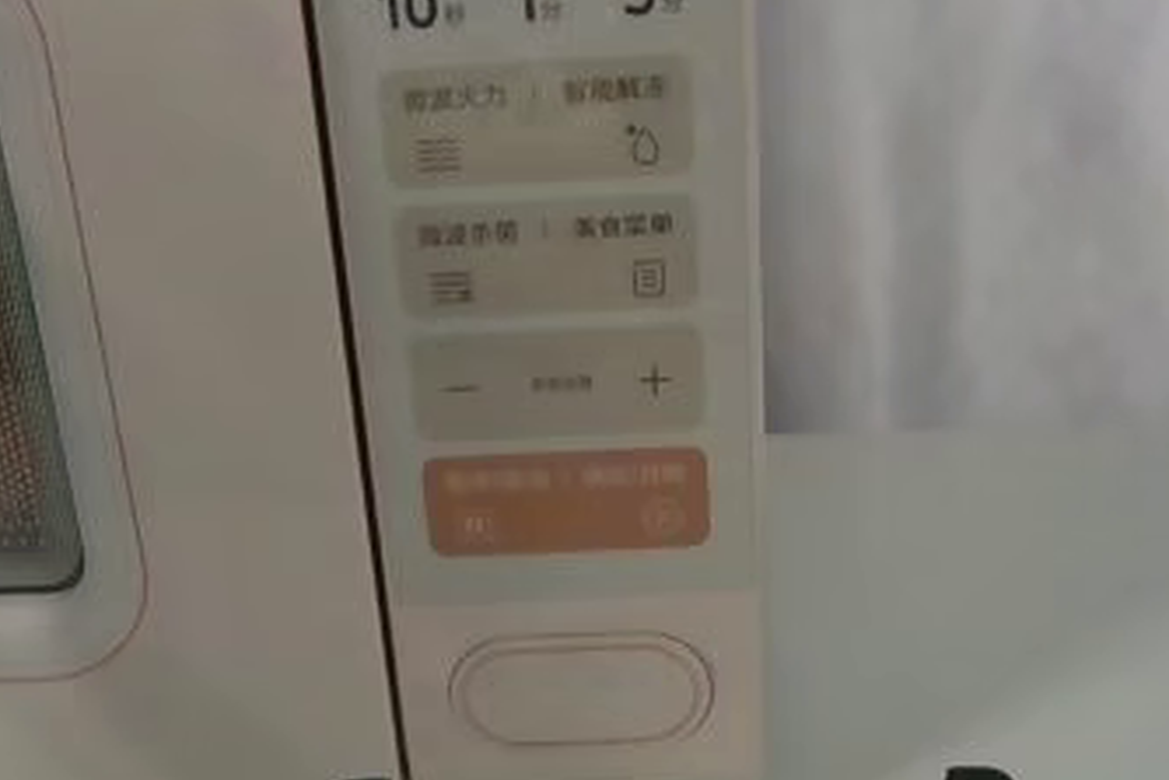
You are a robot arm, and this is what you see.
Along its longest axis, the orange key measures 58 millimeters.
